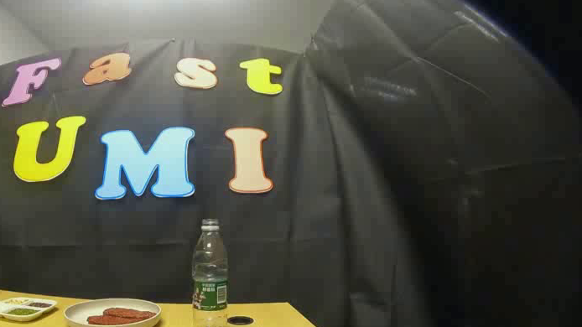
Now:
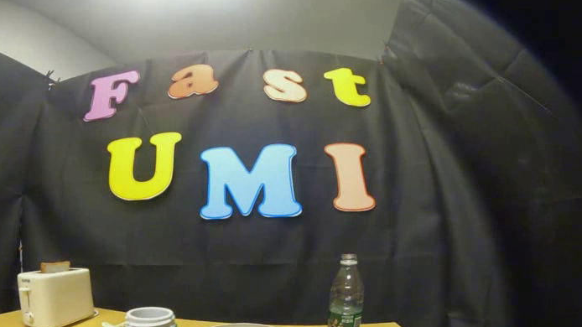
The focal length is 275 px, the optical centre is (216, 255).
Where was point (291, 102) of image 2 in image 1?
[199, 89]
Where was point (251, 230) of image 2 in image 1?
[143, 210]
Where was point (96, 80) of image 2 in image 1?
[21, 66]
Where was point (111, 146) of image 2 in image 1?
[20, 129]
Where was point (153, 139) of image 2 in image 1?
[59, 123]
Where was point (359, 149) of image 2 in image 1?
[261, 134]
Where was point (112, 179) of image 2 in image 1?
[17, 161]
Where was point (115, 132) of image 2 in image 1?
[27, 117]
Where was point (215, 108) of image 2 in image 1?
[124, 94]
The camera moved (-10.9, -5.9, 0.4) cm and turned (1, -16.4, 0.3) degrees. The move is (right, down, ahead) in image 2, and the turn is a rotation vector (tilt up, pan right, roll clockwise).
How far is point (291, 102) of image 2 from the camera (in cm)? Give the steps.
In image 1: (199, 89)
Lens distortion: too large to triangulate
Depth ≈ 92.0 cm
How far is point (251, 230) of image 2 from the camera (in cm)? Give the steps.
In image 1: (143, 210)
Lens distortion: too large to triangulate
Depth ≈ 95.2 cm
